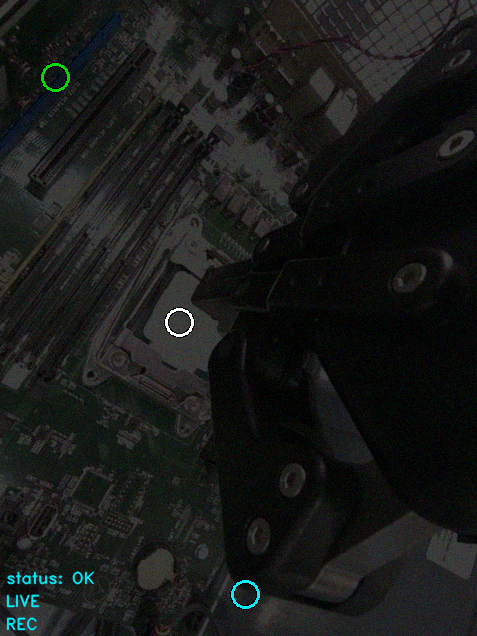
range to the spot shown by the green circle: 167 mm
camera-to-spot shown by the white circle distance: 200 mm
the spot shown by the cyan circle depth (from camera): 202 mm
